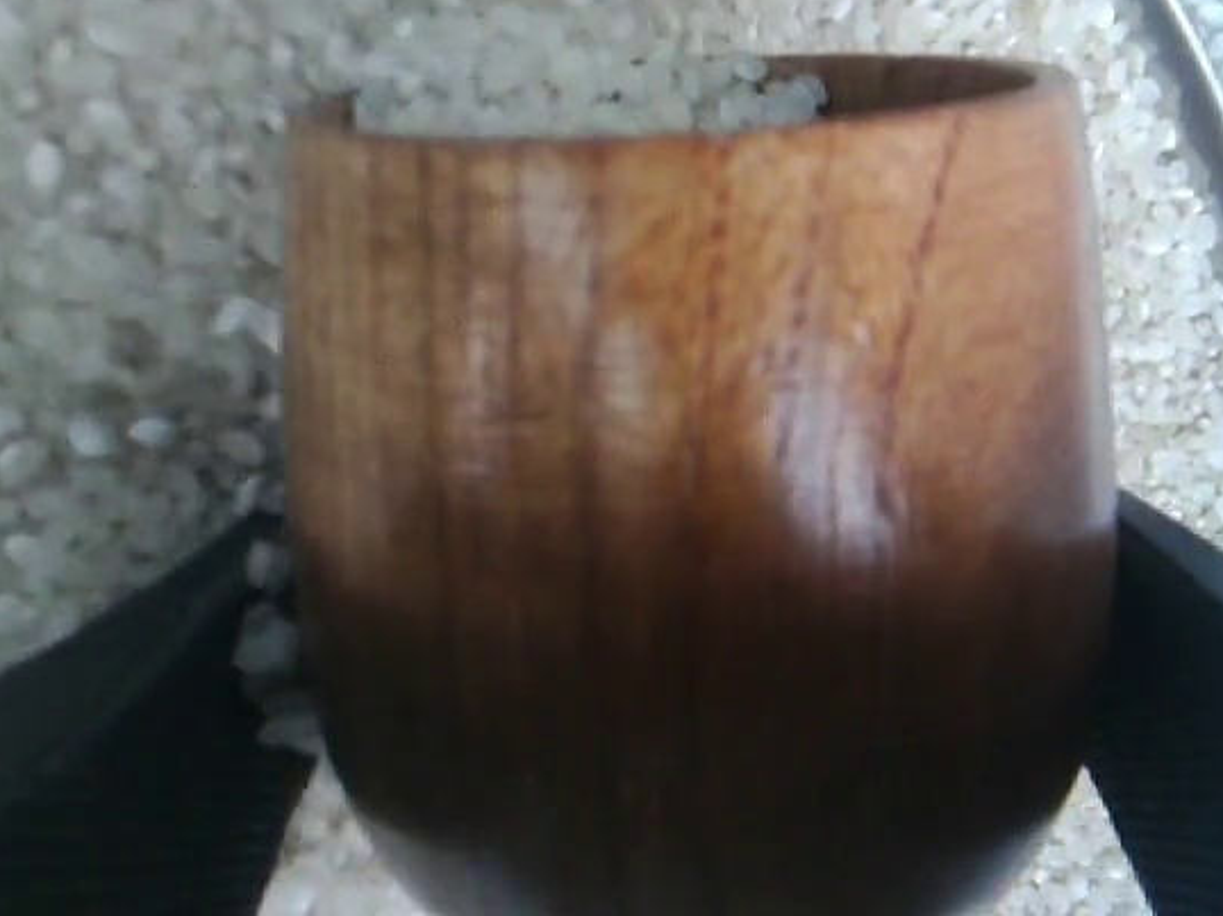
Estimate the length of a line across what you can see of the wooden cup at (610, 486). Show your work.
True size ≈ 6.4 cm
Opposite edges: (289, 486), (1112, 486)
Apparent size = 1112 - 289 = 823 px
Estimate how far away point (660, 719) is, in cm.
7.3
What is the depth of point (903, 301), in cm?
7.0
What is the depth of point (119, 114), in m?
0.111
